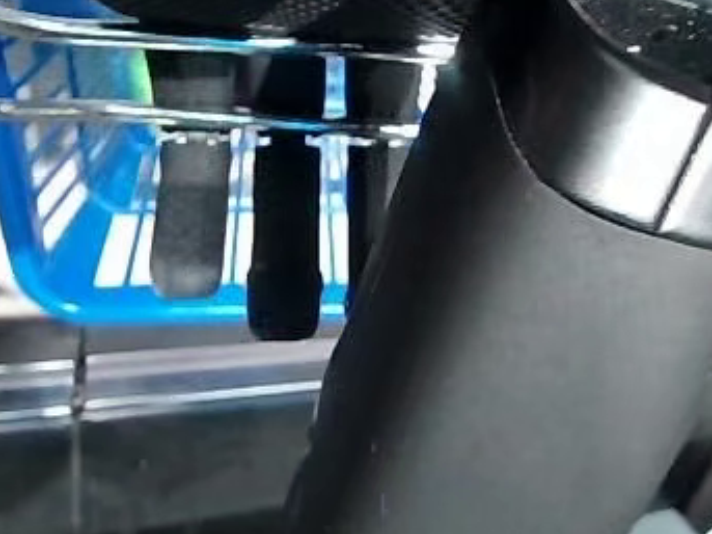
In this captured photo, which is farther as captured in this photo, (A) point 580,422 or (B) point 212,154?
(B) point 212,154

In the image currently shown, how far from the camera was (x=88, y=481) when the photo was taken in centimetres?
59.8

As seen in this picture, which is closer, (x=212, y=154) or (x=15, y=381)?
(x=212, y=154)

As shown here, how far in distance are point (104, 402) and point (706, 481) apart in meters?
0.858

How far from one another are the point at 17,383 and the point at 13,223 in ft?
1.135

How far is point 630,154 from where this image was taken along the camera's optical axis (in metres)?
0.065

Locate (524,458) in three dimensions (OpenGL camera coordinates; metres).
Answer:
(0.020, -0.023, -0.084)

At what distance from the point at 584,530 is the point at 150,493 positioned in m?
0.605

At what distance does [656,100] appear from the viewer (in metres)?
0.063

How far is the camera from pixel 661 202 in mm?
67

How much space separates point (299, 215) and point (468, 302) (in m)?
0.101

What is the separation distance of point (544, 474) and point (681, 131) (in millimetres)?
45

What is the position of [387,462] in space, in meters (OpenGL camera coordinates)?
(0.004, -0.025, -0.089)

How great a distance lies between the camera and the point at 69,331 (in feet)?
2.199

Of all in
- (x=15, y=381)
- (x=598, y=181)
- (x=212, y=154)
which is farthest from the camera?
(x=15, y=381)

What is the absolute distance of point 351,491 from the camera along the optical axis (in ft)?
0.308

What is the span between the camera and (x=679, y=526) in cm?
99.2

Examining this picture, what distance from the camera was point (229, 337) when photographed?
0.665 metres

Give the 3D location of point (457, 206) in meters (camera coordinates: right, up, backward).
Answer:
(0.011, 0.007, -0.075)

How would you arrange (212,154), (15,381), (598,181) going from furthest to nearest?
(15,381), (212,154), (598,181)

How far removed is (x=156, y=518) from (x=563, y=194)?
0.663m

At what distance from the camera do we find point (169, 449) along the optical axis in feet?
2.001
